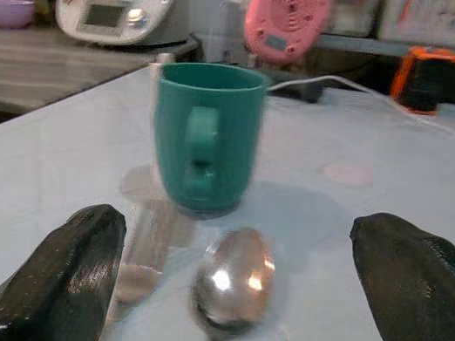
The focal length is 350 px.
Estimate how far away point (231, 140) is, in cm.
21.7
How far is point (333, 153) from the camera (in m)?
0.392
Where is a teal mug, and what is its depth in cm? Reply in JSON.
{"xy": [210, 104], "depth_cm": 20.5}
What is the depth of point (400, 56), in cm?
59.5
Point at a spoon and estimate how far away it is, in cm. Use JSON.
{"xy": [232, 287], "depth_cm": 18.0}
